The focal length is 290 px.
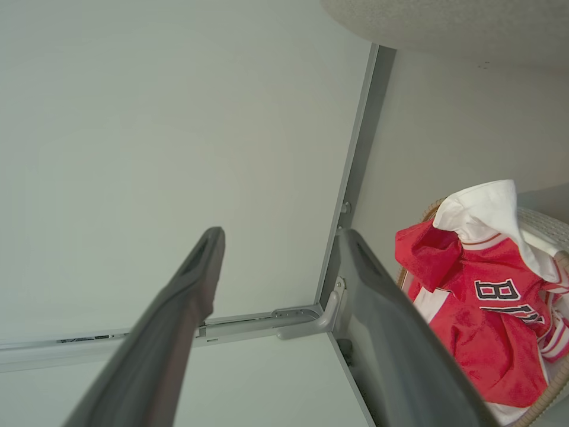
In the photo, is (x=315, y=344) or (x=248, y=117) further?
(x=315, y=344)

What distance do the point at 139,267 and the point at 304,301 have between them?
0.562 meters

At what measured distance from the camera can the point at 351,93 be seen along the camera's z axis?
705 millimetres

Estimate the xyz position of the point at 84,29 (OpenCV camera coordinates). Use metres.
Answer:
(-0.377, -0.347, 0.517)

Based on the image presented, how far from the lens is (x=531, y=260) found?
29.1cm

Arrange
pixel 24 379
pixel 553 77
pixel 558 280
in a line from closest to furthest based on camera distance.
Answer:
1. pixel 558 280
2. pixel 553 77
3. pixel 24 379

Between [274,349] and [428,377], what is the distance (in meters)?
0.888

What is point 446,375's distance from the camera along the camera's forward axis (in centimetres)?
5.9

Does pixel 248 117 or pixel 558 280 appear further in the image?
pixel 248 117

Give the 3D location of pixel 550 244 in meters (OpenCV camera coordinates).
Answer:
(0.248, 0.028, 0.274)

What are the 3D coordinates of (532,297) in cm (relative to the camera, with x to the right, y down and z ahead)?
(26.9, 9.1, 31.9)

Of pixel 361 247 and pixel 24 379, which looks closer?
pixel 361 247

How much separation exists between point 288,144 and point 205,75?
0.816ft

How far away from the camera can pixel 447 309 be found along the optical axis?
43.4 centimetres

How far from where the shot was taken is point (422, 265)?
0.409 metres

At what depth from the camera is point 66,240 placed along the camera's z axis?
692 mm

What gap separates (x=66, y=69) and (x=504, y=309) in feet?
2.669

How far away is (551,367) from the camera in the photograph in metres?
0.323

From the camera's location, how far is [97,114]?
0.590 meters

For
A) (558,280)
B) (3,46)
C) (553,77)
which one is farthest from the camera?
(3,46)

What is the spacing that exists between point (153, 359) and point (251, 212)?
2.443 feet

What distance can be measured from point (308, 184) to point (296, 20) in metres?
0.385

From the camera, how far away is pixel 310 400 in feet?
2.464
